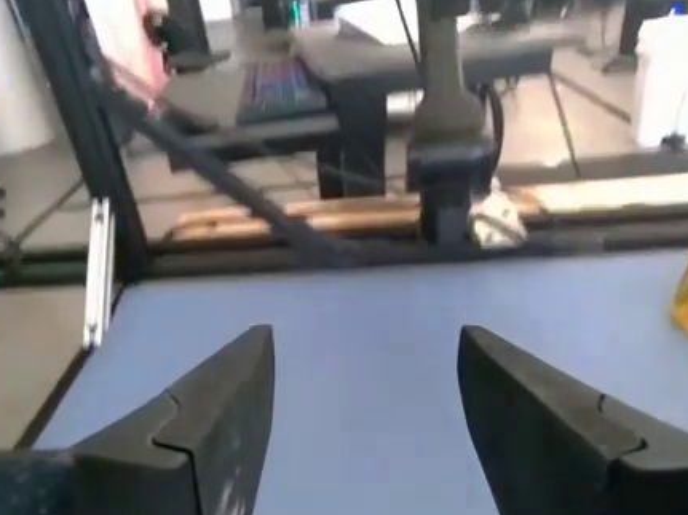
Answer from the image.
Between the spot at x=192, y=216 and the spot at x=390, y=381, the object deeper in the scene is the spot at x=192, y=216.
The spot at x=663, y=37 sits 276.9 centimetres from the camera.
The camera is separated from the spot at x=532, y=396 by 7.5 centimetres.
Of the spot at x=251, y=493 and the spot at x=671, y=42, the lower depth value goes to the spot at x=251, y=493.
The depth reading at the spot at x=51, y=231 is 269.3 centimetres.
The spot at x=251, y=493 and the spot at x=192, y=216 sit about 64.6 centimetres from each other.
